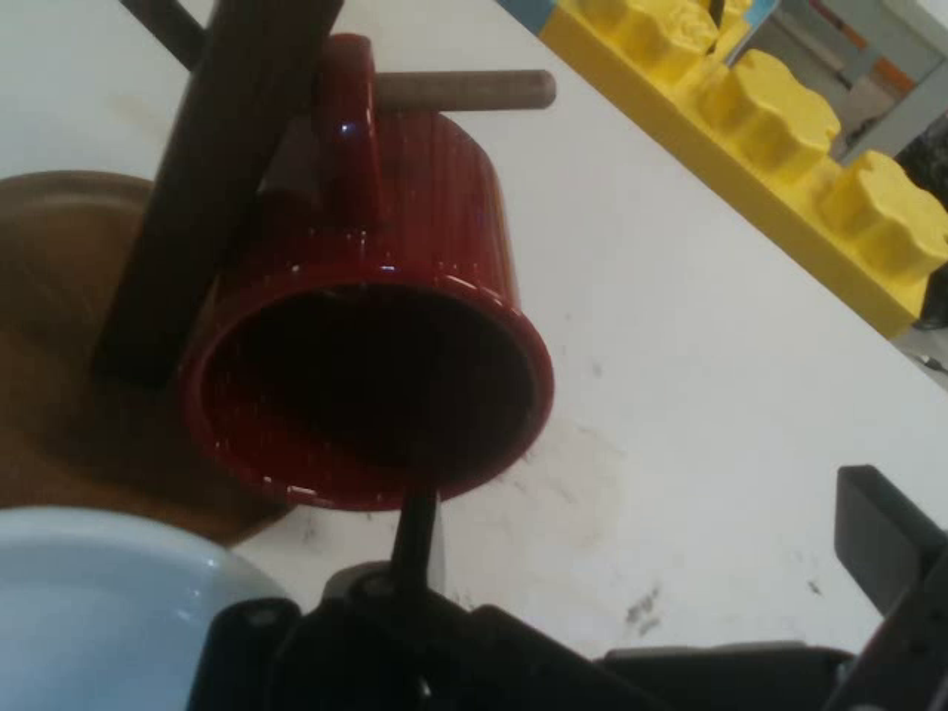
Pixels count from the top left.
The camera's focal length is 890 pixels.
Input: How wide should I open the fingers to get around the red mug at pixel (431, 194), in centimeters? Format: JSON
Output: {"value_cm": 8.9}
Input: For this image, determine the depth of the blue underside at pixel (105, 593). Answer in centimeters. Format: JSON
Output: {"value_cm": 21.4}
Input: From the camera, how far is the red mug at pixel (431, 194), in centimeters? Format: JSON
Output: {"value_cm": 23.3}
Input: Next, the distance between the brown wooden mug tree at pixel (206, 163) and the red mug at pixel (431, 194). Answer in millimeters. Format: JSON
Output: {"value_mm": 56}
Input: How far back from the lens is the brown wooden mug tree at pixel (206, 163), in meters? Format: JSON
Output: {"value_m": 0.219}
